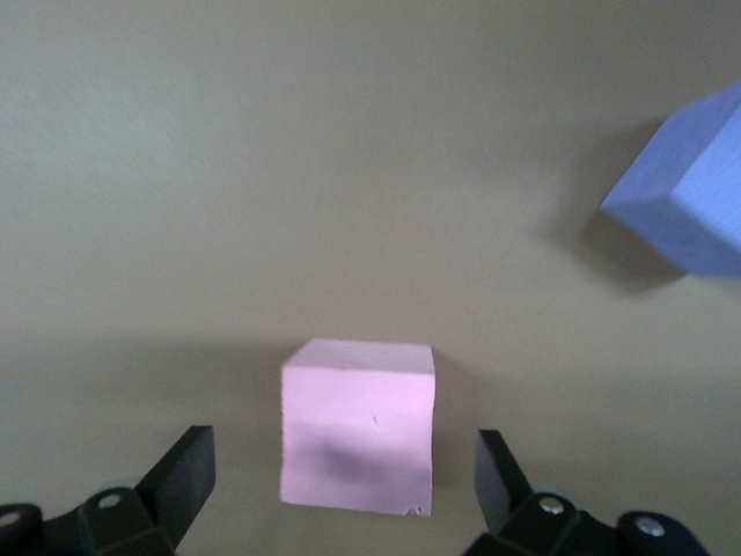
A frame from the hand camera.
The sideways correction needed to align the end effector with the block at pixel <359, 399> is 0.004 m right.
In the pointing direction, the distance still to close between the jaws and the block at pixel <359, 399> is 0.020 m.
Seen from the hand camera, aiming at the block at pixel <359, 399> calls for a shift up.
